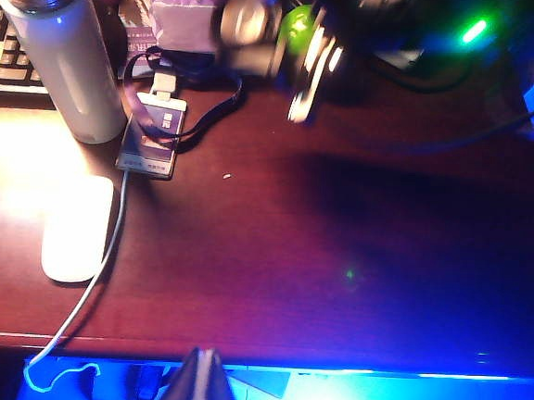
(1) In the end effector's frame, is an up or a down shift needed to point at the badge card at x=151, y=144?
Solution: down
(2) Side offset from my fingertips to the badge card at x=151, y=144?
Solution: 100 mm left
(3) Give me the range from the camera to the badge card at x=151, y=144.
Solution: 474 mm
